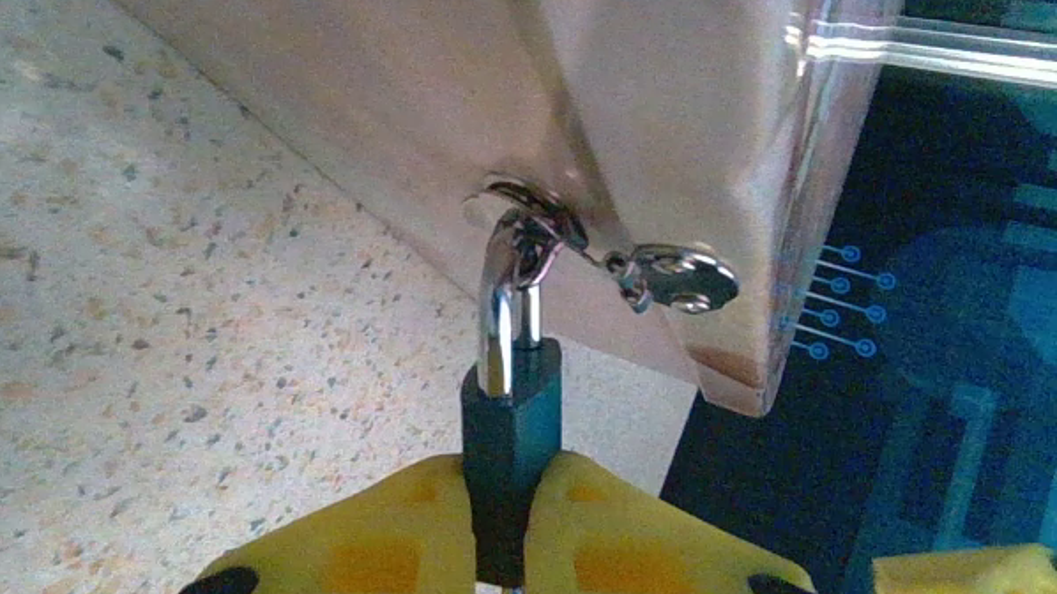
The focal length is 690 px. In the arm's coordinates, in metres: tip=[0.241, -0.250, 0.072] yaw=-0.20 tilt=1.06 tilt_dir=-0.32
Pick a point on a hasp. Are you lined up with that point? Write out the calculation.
Hasp: pixel (536, 214)
Where the gripper would land, going straight down: (191, 346)
Error right in the picture ≈ 0.010 m
Error up in the picture ≈ 0.039 m
Picture right, in the arm's axes = (cos(yaw), sin(yaw)) = (cos(-0.20), sin(-0.20)) = (0.980, -0.199)
Picture up, in the arm's axes = (-sin(yaw), cos(yaw)) = (0.199, 0.980)
Move = error right × picture right + error up × picture up = 0.010 × (0.980, -0.199) + 0.039 × (0.199, 0.980) = (0.018, 0.036) m
Goal = tip + move = (0.241, -0.250) + (0.018, 0.036) = (0.259, -0.214) m
Distance to move = √(0.018² + 0.036²) = 0.040 m
Lined up (within 0.02 m)? 0.040 ≥ 0.02, so no
